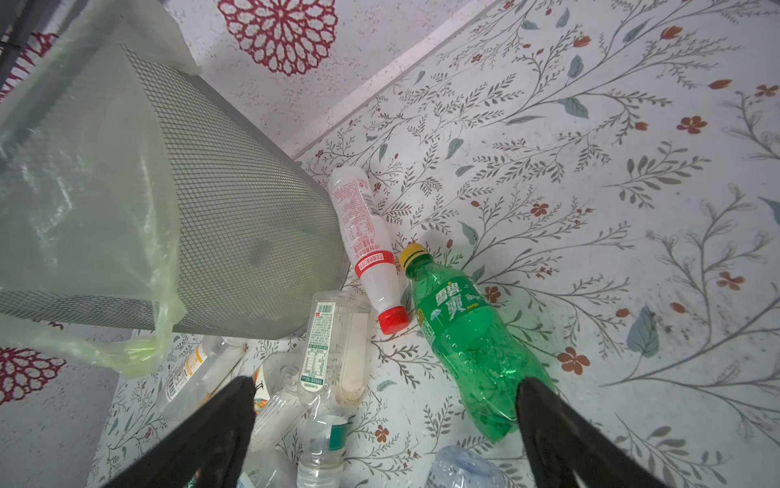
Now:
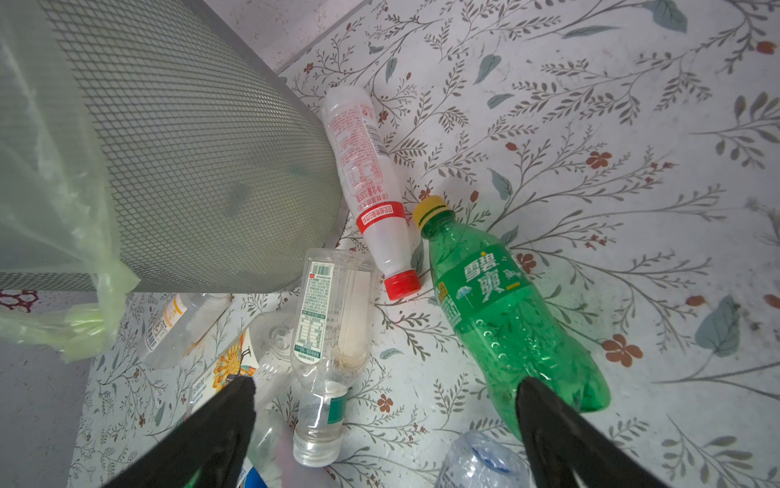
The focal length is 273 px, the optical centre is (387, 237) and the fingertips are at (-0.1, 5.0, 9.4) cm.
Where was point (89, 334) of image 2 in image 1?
[141, 360]
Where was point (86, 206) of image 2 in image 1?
[165, 254]
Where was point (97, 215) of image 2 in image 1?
[170, 260]
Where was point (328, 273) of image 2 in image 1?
[331, 310]
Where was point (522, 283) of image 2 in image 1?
[480, 304]
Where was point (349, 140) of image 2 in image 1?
[349, 205]
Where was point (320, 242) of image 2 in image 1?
[325, 289]
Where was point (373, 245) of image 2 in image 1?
[368, 286]
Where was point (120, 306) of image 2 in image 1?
[168, 336]
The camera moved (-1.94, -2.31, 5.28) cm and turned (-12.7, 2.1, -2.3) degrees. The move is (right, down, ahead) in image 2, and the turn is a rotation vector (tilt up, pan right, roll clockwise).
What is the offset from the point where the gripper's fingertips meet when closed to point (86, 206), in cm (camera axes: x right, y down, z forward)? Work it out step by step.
Match in image 1: (165, 254)
Lens distortion: small
Corrected for the turn = (165, 254) rotated by (12.7, -2.1, 2.3) degrees = (145, 183)
Parallax in x = 145 − 86 = 59 px
Pixels from centre = 145 − 387 = -242 px
Depth = (focal length × move right − pixels from centre × move ahead) ÷ parallax = (273 × (-1.94) − (-242) × 5.28) ÷ 59 = (-529.62 − (-1277.76)) ÷ 59 = 748.14 ÷ 59 = 12.7 cm
Right of the camera = (x − centre x) × depth ÷ focal length = (86 − 387) × 12.7 ÷ 273 = -14.0 cm
Down from the camera = (y − centre y) × depth ÷ focal length = (206 − 237) × 12.7 ÷ 273 = -1.4 cm
From the fingertips = (right, down, depth) − fingertips = (-14.0, -1.4, 12.7) − (-0.1, 5.0, 9.4) = (-13.9, -6.4, 3.3) cm
Is that point where the fingertips would close? no
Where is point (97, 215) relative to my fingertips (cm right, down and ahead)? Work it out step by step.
Match in image 1: (170, 260)
Lens distortion: small
Corrected for the turn = (170, 260) rotated by (12.7, -2.1, 2.3) degrees = (151, 190)
Parallax in x = 151 − 97 = 54 px
Pixels from centre = 151 − 387 = -236 px
Depth = (focal length × move right − pixels from centre × move ahead) ÷ parallax = (273 × (-1.94) − (-236) × 5.28) ÷ 54 = (-529.62 − (-1246.08)) ÷ 54 = 716.46 ÷ 54 = 13.3 cm
Right of the camera = (x − centre x) × depth ÷ focal length = (97 − 387) × 13.3 ÷ 273 = -14.1 cm
Down from the camera = (y − centre y) × depth ÷ focal length = (215 − 237) × 13.3 ÷ 273 = -1.1 cm
From the fingertips = (right, down, depth) − fingertips = (-14.1, -1.1, 13.3) − (-0.1, 5.0, 9.4) = (-14.0, -6.1, 3.9) cm
Is that point where the fingertips would close? no
